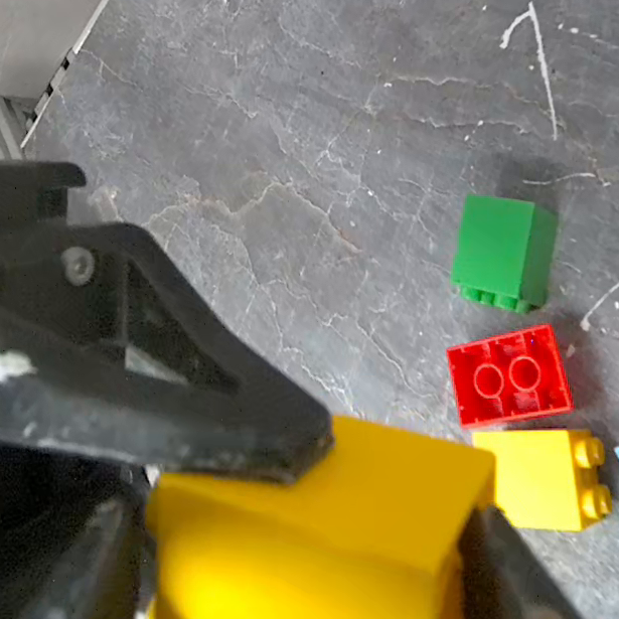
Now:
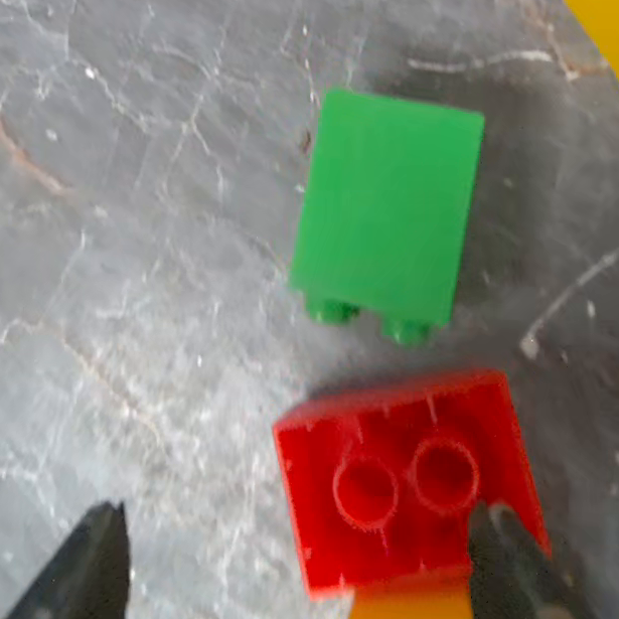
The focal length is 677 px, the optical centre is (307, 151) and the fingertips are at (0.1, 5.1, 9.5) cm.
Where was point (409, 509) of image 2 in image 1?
[508, 389]
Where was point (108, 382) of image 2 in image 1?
[377, 344]
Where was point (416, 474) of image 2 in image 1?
[511, 373]
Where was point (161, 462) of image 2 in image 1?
[402, 384]
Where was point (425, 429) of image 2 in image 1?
[516, 351]
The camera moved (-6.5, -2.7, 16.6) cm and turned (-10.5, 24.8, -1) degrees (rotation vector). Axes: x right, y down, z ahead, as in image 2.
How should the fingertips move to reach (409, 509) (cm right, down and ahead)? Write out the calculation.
In image 1: (508, 389)
Lens distortion: small
Without the rotation = (508, 389) rotated by (10.5, -24.8, 1) degrees = (203, 251)
Disparity in y = 251 - 509 = -258 px
Pixels from centre = 251 - 151 = 100 px
Depth = (focal length × move down - pixels from centre × move ahead) / disparity = (677 × (-2.7) - 100 × 16.6) / (-258) = (-1827.9 - 1660) / (-258) = -3487.9 / (-258) = 13.5 cm
Right of the camera ≈ 2.0 cm
Down from the camera ≈ 6.7 cm
Offset = (right, down, depth) - fingertips = (2.0, 6.7, 13.5) - (0.1, 5.1, 9.5) = (1.9, 1.6, 4.0) cm
Between the fingers? no
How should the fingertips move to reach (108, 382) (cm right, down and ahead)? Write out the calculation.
In image 1: (377, 344)
Lens distortion: small
Without the rotation = (377, 344) rotated by (10.5, -24.8, 1) degrees = (75, 218)
Disparity in y = 218 - 382 = -164 px
Pixels from centre = 218 - 151 = 67 px
Depth = (focal length × move down - pixels from centre × move ahead) / disparity = (677 × (-2.7) - 67 × 16.6) / (-164) = (-1827.9 - 1112.2) / (-164) = -2940.1 / (-164) = 17.9 cm
Right of the camera ≈ -5.3 cm
Down from the camera ≈ 5.7 cm
Offset = (right, down, depth) - fingertips = (-5.3, 5.7, 17.9) - (0.1, 5.1, 9.5) = (-5.4, 0.6, 8.4) cm
Between the fingers? no
